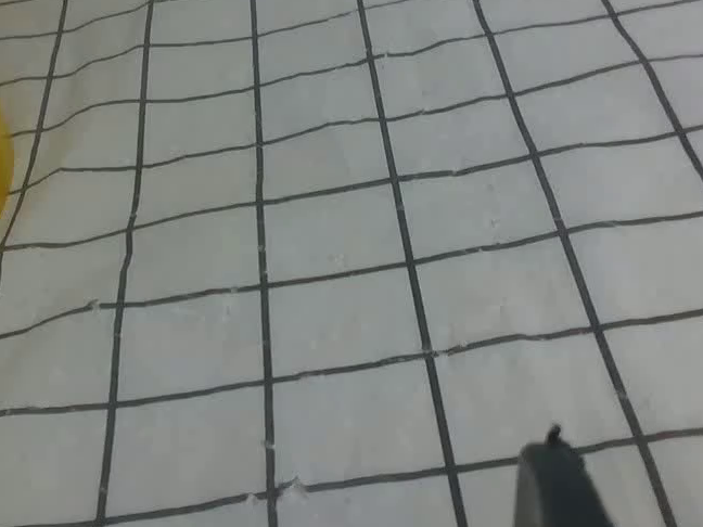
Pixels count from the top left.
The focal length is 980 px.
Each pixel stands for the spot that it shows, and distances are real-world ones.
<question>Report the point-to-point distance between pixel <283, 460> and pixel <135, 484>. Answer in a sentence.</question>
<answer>The 3D distance between pixel <283, 460> and pixel <135, 484> comes to 0.044 m.</answer>
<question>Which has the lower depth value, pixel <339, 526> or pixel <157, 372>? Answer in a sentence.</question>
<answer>Of pixel <339, 526> and pixel <157, 372>, the one in front from the camera's view is pixel <339, 526>.</answer>
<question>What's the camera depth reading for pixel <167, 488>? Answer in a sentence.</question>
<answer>From where the picture was taken, pixel <167, 488> is about 0.278 m away.</answer>
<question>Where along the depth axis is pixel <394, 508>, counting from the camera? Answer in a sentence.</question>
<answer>The scene depth at pixel <394, 508> is 0.264 m.</answer>
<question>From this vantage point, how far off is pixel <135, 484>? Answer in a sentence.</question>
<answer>Pixel <135, 484> has a depth from the camera of 0.281 m.</answer>
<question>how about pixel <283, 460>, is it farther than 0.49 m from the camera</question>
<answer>nope</answer>
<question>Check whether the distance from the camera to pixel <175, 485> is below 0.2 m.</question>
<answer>nope</answer>
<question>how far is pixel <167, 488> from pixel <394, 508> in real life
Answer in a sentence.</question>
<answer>Measured point to point, pixel <394, 508> and pixel <167, 488> are 0.066 m apart.</answer>
